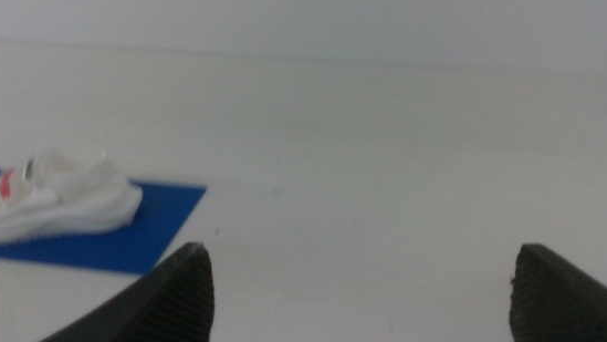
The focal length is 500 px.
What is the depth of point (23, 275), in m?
0.332
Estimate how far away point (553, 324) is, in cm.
9.9
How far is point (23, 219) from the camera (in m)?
0.356
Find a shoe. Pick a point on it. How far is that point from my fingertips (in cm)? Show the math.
Where the fingertips would meet: at (366, 275), depth ≈ 11.9 cm
Shoe: at (59, 196), depth ≈ 35.8 cm
Ahead = object depth − fingertip depth = 35.8 − 11.9 = 23.9 cm
Right of the fingertips ≈ -20.6 cm
Down from the fingertips ≈ 0.7 cm
Distance = √(ahead² + right² + down²) = √(23.9² + (-20.6)² + 0.7²) = 31.6 cm
